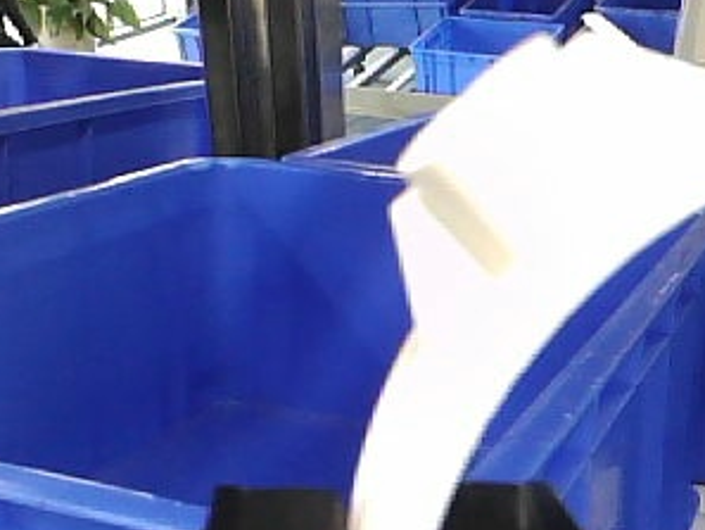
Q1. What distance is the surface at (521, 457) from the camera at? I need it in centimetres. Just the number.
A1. 32.0

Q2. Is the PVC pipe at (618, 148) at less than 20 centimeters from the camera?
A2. yes

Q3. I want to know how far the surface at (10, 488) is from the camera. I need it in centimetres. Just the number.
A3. 26.1

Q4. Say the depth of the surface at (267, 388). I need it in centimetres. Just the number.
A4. 75.0

